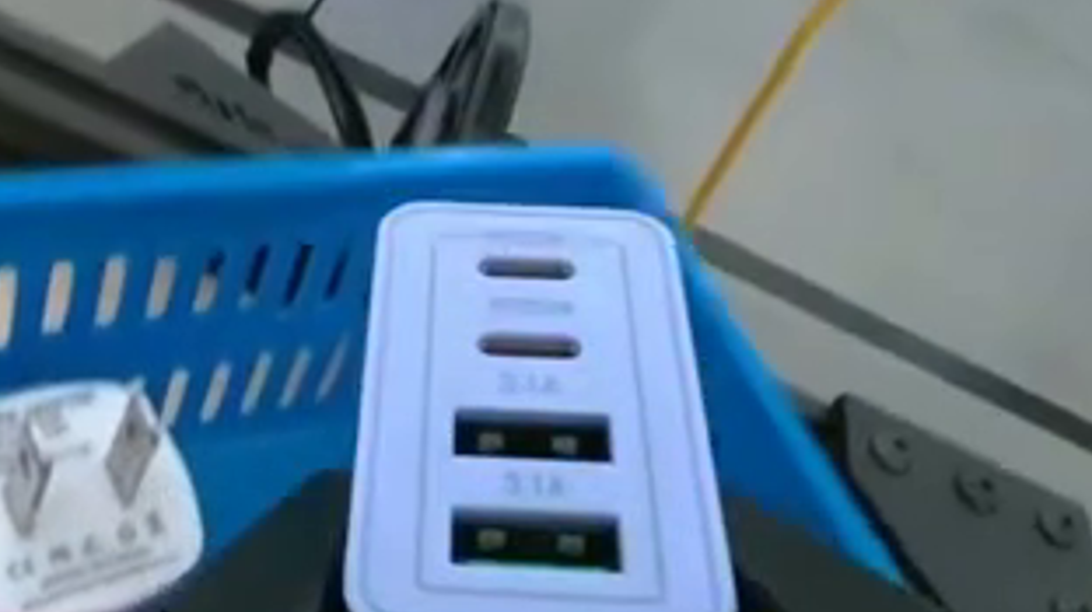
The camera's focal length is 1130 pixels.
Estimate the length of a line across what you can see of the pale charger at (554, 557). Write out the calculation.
Real size ≈ 2.8 cm
Edge pixels: (348, 547), (729, 566)
Size in pixels = √((729 − 348)² + (566 − 547)²) = 381 px
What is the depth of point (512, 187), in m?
0.171
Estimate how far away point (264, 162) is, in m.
0.151
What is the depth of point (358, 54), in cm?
161.6
